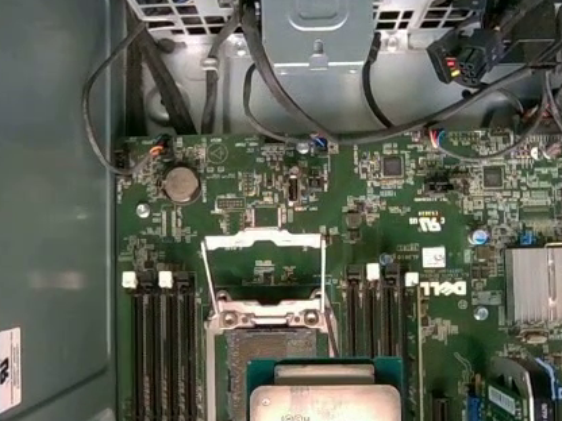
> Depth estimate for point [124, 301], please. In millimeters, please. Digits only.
310
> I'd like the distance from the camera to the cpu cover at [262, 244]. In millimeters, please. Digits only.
311
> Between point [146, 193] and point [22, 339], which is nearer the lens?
point [22, 339]
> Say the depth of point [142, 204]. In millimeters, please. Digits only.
315
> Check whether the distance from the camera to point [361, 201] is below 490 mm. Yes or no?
Yes
